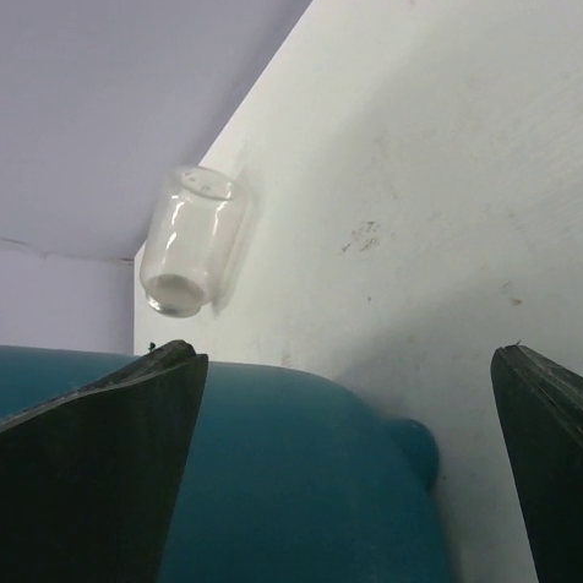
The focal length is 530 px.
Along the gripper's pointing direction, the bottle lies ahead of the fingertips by 29.5 cm.
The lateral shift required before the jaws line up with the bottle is 13.8 cm to the left.
